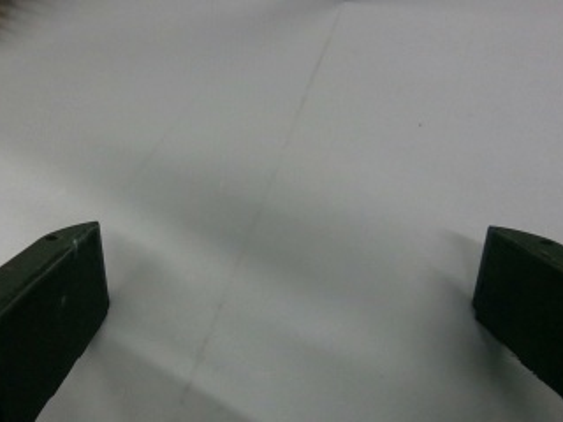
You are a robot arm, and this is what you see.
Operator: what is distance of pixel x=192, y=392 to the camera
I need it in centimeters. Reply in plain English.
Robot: 8.8 centimetres or so.
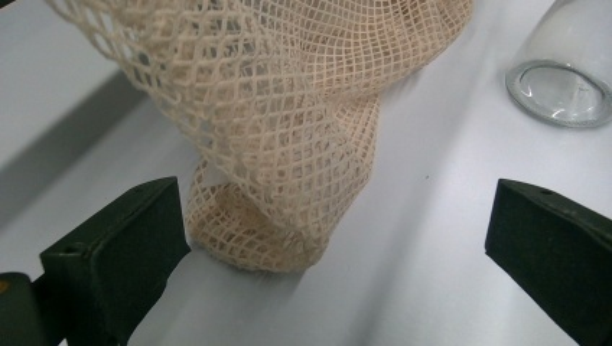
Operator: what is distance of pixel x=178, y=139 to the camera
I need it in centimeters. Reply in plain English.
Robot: 20.2 centimetres or so.
